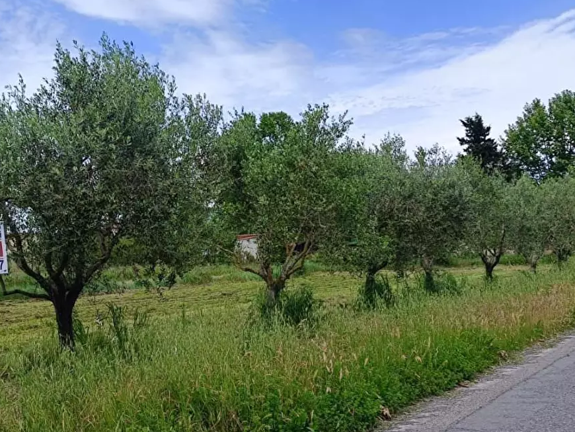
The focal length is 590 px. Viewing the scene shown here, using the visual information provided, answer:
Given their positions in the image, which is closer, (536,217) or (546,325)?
(546,325)

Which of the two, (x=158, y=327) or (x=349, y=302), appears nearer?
(x=158, y=327)

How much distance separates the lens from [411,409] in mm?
6857

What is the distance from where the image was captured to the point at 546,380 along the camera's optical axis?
8.00 meters

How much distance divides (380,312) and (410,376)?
4136 millimetres

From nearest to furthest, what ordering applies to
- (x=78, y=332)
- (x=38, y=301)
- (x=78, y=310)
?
(x=78, y=332) < (x=78, y=310) < (x=38, y=301)

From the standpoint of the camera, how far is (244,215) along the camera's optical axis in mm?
14063

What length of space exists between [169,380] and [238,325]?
3564mm

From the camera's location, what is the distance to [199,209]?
32.5 ft

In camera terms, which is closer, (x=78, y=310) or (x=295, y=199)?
(x=295, y=199)

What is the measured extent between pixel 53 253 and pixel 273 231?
5.67 m

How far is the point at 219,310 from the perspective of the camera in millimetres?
14570

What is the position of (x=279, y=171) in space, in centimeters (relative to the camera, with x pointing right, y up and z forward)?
(-18, 97, 1290)

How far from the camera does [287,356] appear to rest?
23.2 ft

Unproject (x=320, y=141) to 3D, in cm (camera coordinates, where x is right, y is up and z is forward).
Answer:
(77, 170, 1349)

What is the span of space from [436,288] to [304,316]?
646 cm

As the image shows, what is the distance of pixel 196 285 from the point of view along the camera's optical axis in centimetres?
2892

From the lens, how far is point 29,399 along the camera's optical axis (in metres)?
5.92

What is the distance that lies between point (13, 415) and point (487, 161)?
2245 inches

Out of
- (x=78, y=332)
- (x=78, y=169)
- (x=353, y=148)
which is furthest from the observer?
(x=353, y=148)

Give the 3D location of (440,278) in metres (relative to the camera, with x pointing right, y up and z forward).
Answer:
(5.23, -2.13, 20.11)

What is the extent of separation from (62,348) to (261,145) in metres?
6.54

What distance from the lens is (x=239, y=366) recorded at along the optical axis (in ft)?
22.0
